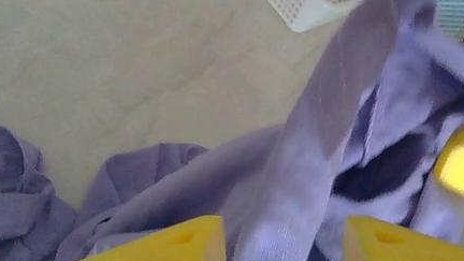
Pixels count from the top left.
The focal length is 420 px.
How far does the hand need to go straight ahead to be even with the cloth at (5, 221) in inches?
7.2 inches
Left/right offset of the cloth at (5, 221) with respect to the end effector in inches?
8.7 inches to the left
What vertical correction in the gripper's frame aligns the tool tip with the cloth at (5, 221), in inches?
7.0 inches down
